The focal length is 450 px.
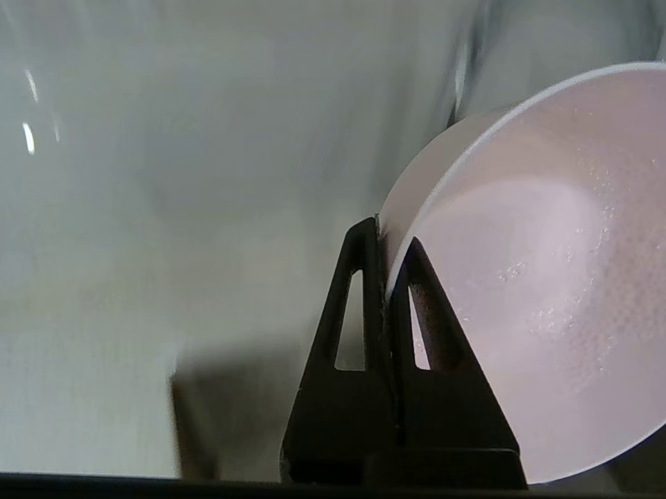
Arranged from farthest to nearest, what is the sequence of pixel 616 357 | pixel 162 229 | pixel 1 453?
pixel 162 229
pixel 1 453
pixel 616 357

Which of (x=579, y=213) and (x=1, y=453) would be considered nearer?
(x=579, y=213)

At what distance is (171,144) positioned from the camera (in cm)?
43.0

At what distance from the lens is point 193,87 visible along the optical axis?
0.404 meters

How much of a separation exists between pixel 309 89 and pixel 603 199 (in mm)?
327

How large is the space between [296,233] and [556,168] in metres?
0.398

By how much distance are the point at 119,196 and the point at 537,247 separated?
1.312 ft

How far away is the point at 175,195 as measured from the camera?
0.465 m

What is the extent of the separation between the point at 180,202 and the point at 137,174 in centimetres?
5.1

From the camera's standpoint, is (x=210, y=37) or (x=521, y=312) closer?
(x=521, y=312)

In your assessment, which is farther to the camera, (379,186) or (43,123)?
(379,186)

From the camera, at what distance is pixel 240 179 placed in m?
0.475

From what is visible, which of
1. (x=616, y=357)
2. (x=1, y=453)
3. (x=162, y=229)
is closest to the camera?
(x=616, y=357)

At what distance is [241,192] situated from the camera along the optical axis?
1.594 feet

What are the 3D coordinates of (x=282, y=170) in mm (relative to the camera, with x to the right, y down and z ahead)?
(-55, -84, 484)

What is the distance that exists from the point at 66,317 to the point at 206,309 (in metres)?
0.141

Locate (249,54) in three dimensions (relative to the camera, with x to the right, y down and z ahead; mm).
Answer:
(-74, -173, 402)

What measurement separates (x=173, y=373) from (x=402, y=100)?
35.6 centimetres

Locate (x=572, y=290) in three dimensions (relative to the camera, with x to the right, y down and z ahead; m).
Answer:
(0.096, 0.017, 0.180)

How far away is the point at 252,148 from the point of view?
1.504ft

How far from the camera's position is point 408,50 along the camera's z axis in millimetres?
443

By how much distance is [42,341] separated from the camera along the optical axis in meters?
0.441

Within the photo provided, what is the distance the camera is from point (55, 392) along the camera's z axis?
1.321 ft
